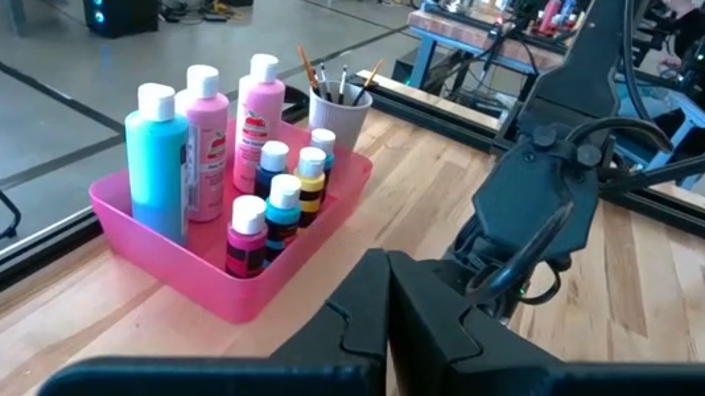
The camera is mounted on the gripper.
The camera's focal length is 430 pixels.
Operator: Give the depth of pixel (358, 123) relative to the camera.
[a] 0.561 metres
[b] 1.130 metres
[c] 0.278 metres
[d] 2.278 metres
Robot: [a]
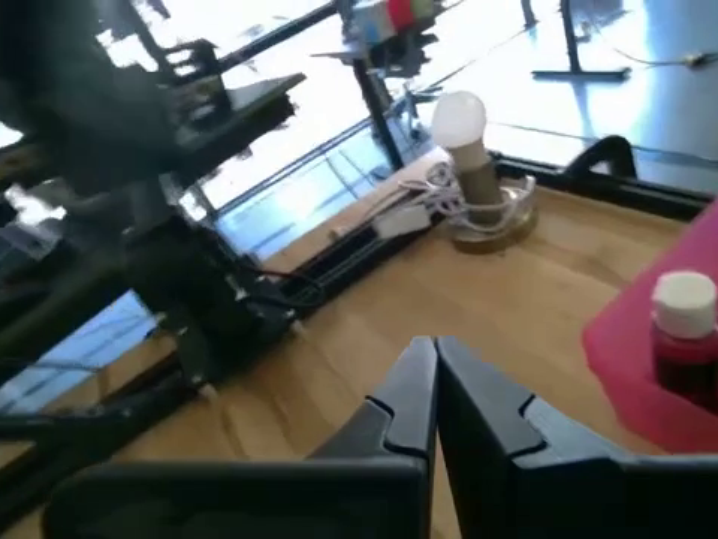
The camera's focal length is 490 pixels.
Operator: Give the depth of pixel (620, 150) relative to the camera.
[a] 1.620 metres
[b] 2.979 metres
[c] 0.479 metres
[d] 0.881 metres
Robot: [c]
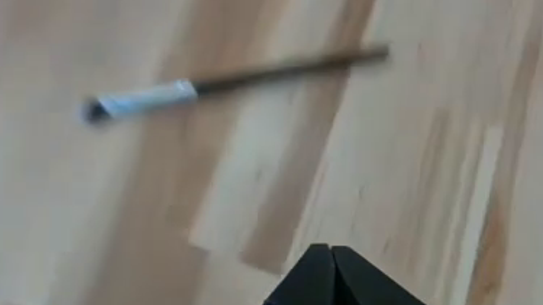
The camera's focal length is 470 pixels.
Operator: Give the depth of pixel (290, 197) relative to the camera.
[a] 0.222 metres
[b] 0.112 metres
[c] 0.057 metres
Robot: [a]
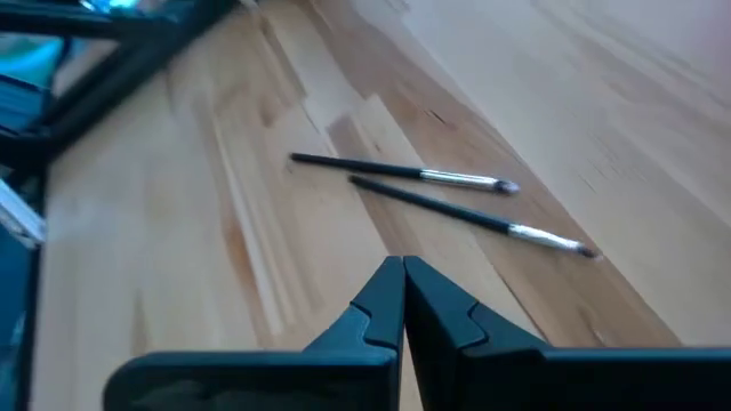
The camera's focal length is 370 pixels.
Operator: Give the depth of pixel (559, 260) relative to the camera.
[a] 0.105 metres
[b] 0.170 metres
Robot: [b]
